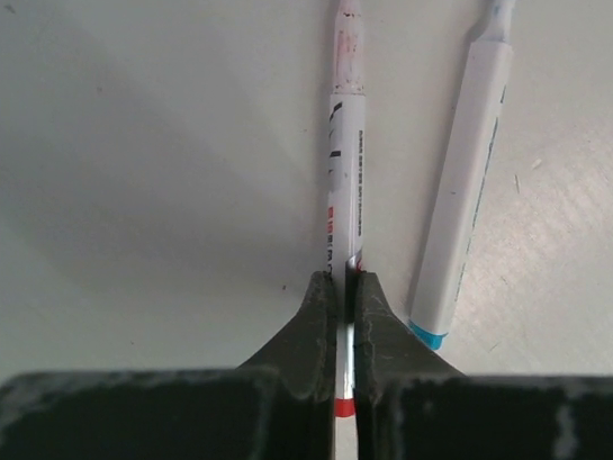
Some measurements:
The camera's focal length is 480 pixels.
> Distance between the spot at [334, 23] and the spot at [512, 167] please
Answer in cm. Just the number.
6.8
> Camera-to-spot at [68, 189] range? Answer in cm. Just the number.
14.9
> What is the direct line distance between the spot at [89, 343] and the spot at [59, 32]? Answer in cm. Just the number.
9.3
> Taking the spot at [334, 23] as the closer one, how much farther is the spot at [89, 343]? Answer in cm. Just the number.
2.4
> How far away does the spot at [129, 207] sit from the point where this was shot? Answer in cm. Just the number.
14.9
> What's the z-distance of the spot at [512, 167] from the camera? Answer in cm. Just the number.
14.3
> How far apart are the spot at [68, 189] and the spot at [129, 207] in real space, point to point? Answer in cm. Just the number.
1.8
